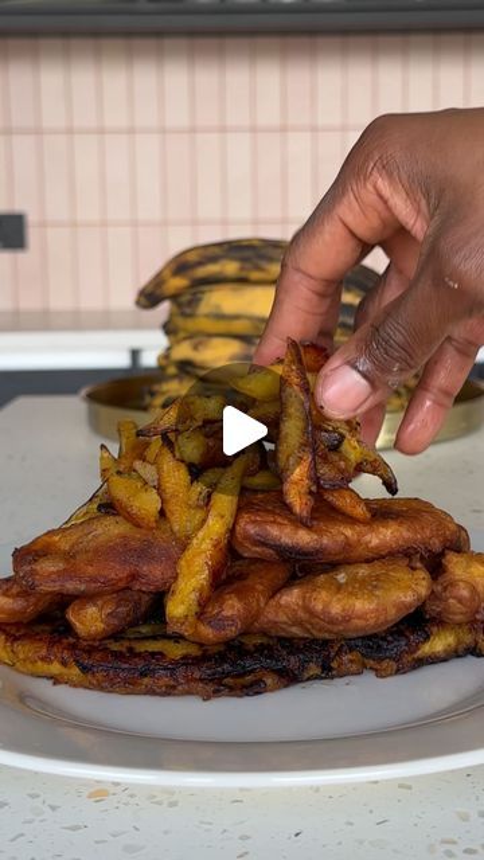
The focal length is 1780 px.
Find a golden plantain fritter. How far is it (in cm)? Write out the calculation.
Location: (343, 531)
Edges: (235, 531), (467, 534)
Size in pixels = sqrt((467 - 235)^2 + (534 - 531)^2) = 232 px
Actual size: about 10.6 cm
Distance from the camera = focal length * actual size / size in pixels = 1780 * 10.6 / 232 = 81.3 cm
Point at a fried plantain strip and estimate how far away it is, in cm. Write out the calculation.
Location: (207, 550)
Edges: (175, 632), (248, 449)
Size in pixels = sqrt((248 - 175)^2 + (632 - 449)^2) = 197 px
Actual size: about 8.9 cm
Distance from the camera = focal length * actual size / size in pixels = 1780 * 8.9 / 197 = 80.4 cm
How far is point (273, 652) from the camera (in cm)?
80.3
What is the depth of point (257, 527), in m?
0.806
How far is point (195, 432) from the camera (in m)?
0.852
